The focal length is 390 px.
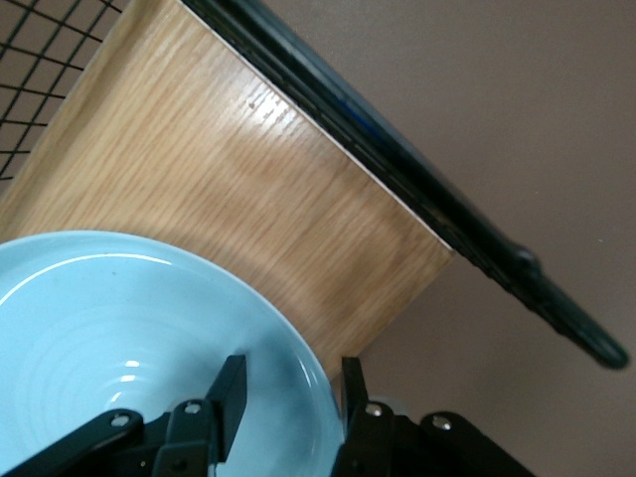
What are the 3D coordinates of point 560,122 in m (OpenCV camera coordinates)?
(0.184, -0.090, 0.291)

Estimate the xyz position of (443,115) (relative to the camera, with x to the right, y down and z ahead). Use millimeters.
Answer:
(94, -95, 293)

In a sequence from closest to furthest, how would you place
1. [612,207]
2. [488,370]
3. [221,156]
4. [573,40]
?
1. [221,156]
2. [573,40]
3. [612,207]
4. [488,370]

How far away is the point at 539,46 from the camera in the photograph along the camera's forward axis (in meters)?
0.280

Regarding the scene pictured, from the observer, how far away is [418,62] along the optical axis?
28.5 centimetres

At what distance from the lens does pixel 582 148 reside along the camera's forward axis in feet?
0.966

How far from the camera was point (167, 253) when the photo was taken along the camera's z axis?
14.6cm

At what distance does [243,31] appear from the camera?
0.201 feet

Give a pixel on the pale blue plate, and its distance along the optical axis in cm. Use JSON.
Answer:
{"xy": [100, 318], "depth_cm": 15.4}

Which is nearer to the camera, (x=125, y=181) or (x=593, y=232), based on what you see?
(x=125, y=181)

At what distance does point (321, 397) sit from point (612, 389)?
1.063ft

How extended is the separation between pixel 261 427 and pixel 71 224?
4.56 inches

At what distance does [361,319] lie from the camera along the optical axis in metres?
0.160

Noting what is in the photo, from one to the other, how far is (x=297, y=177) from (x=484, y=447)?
105 mm

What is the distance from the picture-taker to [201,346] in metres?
0.157

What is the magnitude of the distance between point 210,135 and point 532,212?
26.7 cm

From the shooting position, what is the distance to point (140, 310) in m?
0.153

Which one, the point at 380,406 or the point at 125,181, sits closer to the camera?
the point at 380,406
